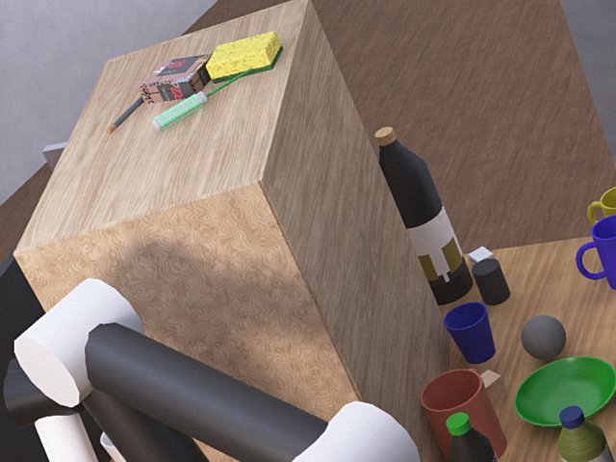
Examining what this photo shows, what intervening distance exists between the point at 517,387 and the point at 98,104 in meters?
0.737

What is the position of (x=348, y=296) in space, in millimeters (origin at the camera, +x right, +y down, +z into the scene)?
(52, 84, 2028)

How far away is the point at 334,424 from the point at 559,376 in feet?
2.675

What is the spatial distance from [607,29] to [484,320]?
177.0 centimetres

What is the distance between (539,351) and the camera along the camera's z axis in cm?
235.1

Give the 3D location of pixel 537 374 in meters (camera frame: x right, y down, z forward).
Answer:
(0.333, 0.209, 2.319)

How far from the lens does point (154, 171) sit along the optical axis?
1943 millimetres

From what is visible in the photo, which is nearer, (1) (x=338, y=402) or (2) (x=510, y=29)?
(1) (x=338, y=402)

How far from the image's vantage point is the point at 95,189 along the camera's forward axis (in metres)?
1.966

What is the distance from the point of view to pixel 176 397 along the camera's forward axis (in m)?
1.651

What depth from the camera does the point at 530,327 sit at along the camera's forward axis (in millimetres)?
2356

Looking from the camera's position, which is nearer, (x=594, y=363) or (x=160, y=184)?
(x=160, y=184)

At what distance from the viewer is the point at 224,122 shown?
1988 millimetres

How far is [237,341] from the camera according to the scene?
1930 mm

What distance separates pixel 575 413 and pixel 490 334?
16.39 inches

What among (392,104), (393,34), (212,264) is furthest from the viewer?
(393,34)

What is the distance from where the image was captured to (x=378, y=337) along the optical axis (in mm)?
2114
